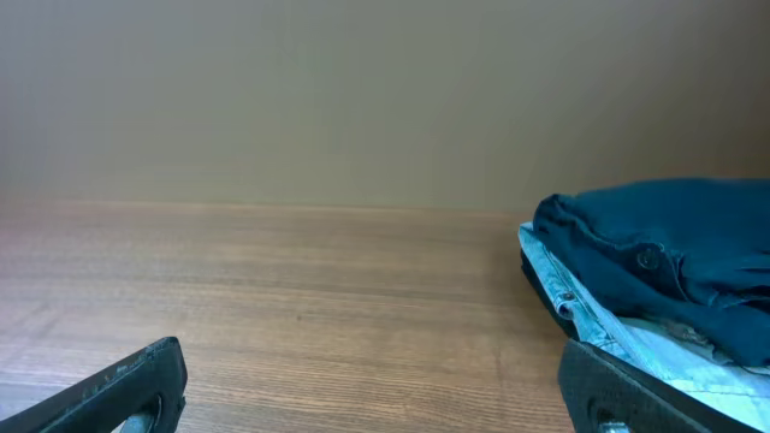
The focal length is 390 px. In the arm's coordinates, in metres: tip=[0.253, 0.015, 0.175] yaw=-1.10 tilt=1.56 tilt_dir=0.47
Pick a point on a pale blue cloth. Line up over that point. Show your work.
Pale blue cloth: at (728, 386)
Spot straight below the gripper: below the picture
Gap right in the picture ≈ 0.217 m
Gap up in the picture ≈ 0.107 m
Picture right, in the arm's axes = (cos(yaw), sin(yaw)) = (cos(-1.10), sin(-1.10)) = (0.454, -0.891)
Picture up, in the arm's axes = (-sin(yaw), cos(yaw)) = (0.891, 0.454)
Move = gap right · picture right + gap up · picture up = 0.217 · (0.454, -0.891) + 0.107 · (0.891, 0.454) = (0.194, -0.145) m
Goal = tip + move = (0.253, 0.015) + (0.194, -0.145) = (0.447, -0.130) m
Length of the move = √(0.194² + (-0.145)²) = 0.242 m
Lined up to begin with (within 0.02 m)? 0.242 ≥ 0.02, so no
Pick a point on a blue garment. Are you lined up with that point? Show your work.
Blue garment: at (662, 241)
Spot straight below the gripper: below the picture
Gap right in the picture ≈ 0.209 m
Gap up in the picture ≈ 0.186 m
Picture right, in the arm's axes = (cos(yaw), sin(yaw)) = (cos(-1.10), sin(-1.10)) = (0.454, -0.891)
Picture up, in the arm's axes = (-sin(yaw), cos(yaw)) = (0.891, 0.454)
Move = gap right · picture right + gap up · picture up = 0.209 · (0.454, -0.891) + 0.186 · (0.891, 0.454) = (0.261, -0.102) m
Goal = tip + move = (0.253, 0.015) + (0.261, -0.102) = (0.514, -0.087) m
Length of the move = √(0.261² + (-0.102)²) = 0.280 m
Lined up (within 0.02 m)? 0.280 ≥ 0.02, so no
